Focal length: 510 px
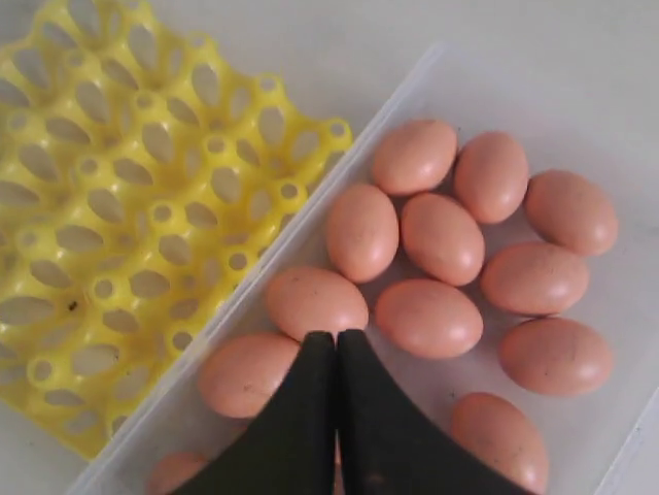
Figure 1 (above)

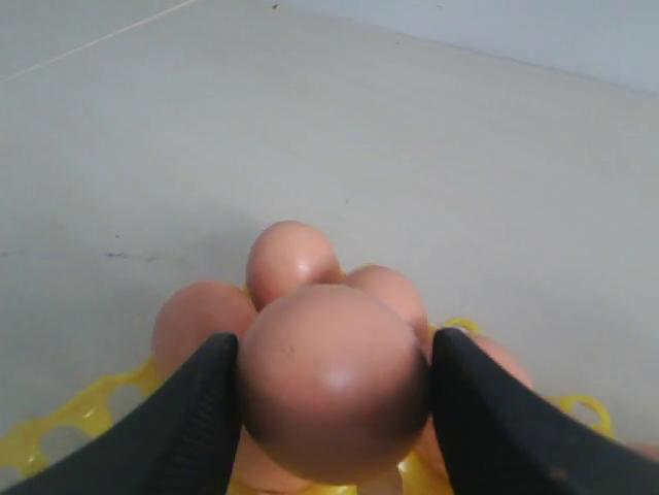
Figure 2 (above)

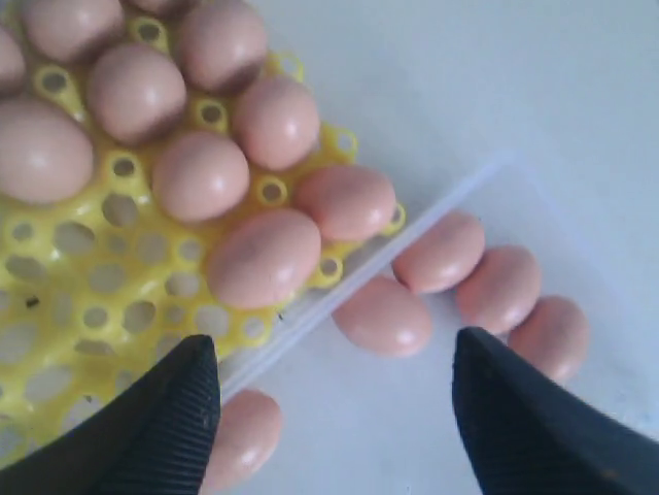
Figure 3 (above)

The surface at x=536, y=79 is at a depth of 361 millimeters.
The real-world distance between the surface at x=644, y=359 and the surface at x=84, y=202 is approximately 375 millimeters.
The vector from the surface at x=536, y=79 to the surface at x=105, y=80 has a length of 285 millimeters.
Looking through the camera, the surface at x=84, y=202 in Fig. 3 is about 231 millimeters away.
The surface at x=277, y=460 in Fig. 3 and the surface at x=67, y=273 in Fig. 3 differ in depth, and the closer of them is the surface at x=67, y=273 in Fig. 3.
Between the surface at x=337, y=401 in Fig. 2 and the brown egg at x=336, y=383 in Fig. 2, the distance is 3 millimeters.
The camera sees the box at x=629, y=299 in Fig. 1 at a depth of 323 millimeters.
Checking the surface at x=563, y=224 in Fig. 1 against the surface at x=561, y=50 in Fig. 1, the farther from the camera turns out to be the surface at x=561, y=50 in Fig. 1.
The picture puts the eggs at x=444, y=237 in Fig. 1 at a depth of 274 millimeters.
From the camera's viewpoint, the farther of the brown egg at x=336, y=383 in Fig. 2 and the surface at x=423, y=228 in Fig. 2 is the surface at x=423, y=228 in Fig. 2.
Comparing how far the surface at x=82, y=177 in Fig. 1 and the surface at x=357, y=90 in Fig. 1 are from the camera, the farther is the surface at x=357, y=90 in Fig. 1.
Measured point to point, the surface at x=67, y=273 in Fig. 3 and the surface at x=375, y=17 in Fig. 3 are 237 millimeters apart.
